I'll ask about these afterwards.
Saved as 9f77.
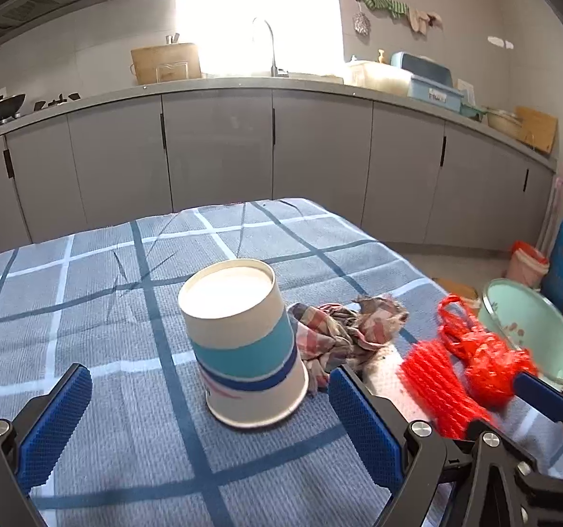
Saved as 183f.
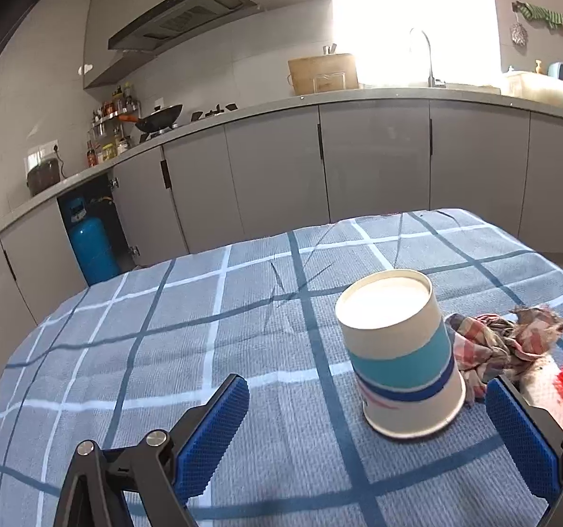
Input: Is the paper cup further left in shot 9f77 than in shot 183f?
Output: yes
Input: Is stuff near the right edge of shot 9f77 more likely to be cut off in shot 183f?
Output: yes
